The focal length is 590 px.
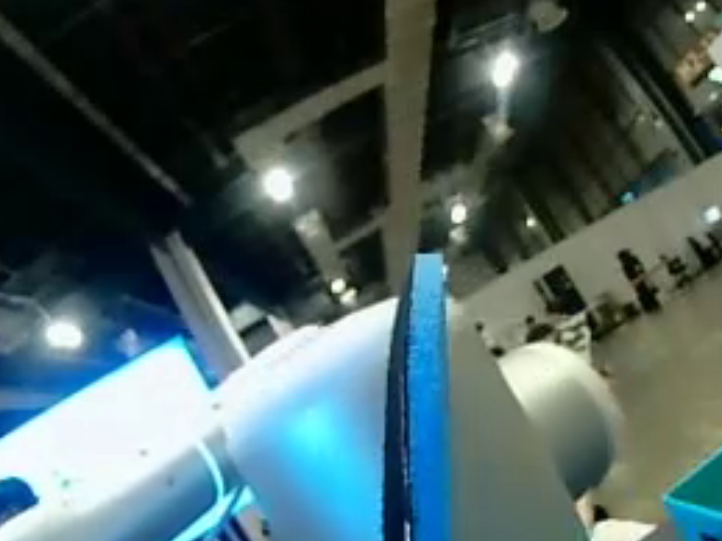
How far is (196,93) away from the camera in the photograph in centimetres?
615.1

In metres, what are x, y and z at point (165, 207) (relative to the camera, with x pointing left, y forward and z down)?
(2.448, 7.105, -0.853)

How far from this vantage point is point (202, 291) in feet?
23.521

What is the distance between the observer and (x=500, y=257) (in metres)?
8.029

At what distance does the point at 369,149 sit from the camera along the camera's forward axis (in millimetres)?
7980

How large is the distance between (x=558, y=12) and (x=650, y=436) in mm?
5362

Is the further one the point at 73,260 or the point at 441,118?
the point at 441,118

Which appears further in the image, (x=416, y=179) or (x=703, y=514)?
(x=416, y=179)

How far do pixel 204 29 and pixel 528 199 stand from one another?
16.192 feet

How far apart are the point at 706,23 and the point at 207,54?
5.679 metres

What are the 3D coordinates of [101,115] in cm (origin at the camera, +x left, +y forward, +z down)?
(277.2, 572.3, -174.0)

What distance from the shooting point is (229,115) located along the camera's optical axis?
662.2cm

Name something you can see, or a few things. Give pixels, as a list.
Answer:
- insole (427, 428)

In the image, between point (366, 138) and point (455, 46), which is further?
point (366, 138)

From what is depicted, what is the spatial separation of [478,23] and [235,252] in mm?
4324

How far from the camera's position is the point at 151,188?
22.296 ft

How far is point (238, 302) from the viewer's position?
26.303 feet

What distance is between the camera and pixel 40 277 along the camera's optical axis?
646.1cm
